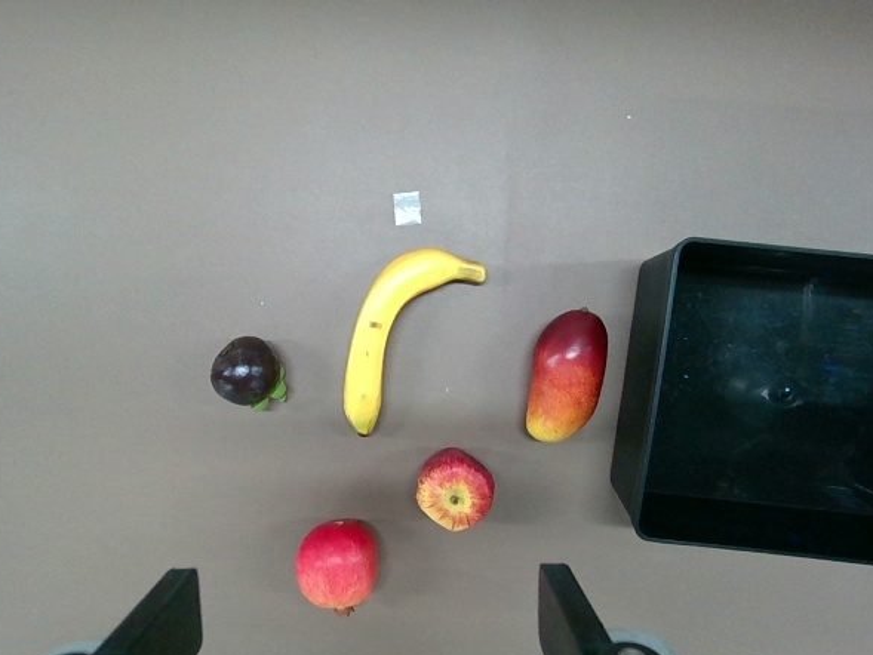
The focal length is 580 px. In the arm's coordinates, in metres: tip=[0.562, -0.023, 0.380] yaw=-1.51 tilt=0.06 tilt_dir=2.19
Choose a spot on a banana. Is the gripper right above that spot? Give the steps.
Banana: at (423, 270)
Where the gripper would land: (420, 378)
Error right in the image ≈ 0.006 m
Error up in the image ≈ 0.101 m
Image right, in the arm's axes = (cos(yaw), sin(yaw)) = (cos(-1.51), sin(-1.51)) = (0.061, -0.998)
Image up, in the arm's axes = (-sin(yaw), cos(yaw)) = (0.998, 0.061)
Move = error right × image right + error up × image up = 0.006 × (0.061, -0.998) + 0.101 × (0.998, 0.061) = (0.101, 0.000) m
Target = tip + move = (0.562, -0.023) + (0.101, 0.000) = (0.663, -0.023) m
Length of the move = √(0.101² + 0.000²) = 0.101 m
Lined up (within 0.02 m)? 0.101 ≥ 0.02, so no
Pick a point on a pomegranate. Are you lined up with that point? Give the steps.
Pomegranate: at (337, 559)
Where the gripper would land: (420, 378)
Error right in the image ≈ -0.074 m
Error up in the image ≈ -0.151 m
Image right, in the arm's axes = (cos(yaw), sin(yaw)) = (cos(-1.51), sin(-1.51)) = (0.061, -0.998)
Image up, in the arm's axes = (-sin(yaw), cos(yaw)) = (0.998, 0.061)
Move = error right × image right + error up × image up = -0.074 × (0.061, -0.998) + (-0.151) × (0.998, 0.061) = (-0.155, 0.065) m
Target = tip + move = (0.562, -0.023) + (-0.155, 0.065) = (0.407, 0.042) m
Length of the move = √((-0.155)² + 0.065²) = 0.168 m
Lined up (within 0.02 m)? 0.168 ≥ 0.02, so no
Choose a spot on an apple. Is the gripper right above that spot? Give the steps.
Apple: at (455, 485)
Where the gripper would land: (420, 378)
Error right in the image ≈ 0.031 m
Error up in the image ≈ -0.084 m
Image right, in the arm's axes = (cos(yaw), sin(yaw)) = (cos(-1.51), sin(-1.51)) = (0.061, -0.998)
Image up, in the arm's axes = (-sin(yaw), cos(yaw)) = (0.998, 0.061)
Move = error right × image right + error up × image up = 0.031 × (0.061, -0.998) + (-0.084) × (0.998, 0.061) = (-0.082, -0.036) m
Target = tip + move = (0.562, -0.023) + (-0.082, -0.036) = (0.480, -0.059) m
Length of the move = √((-0.082)² + (-0.036)²) = 0.090 m
Lined up (within 0.02 m)? 0.090 ≥ 0.02, so no
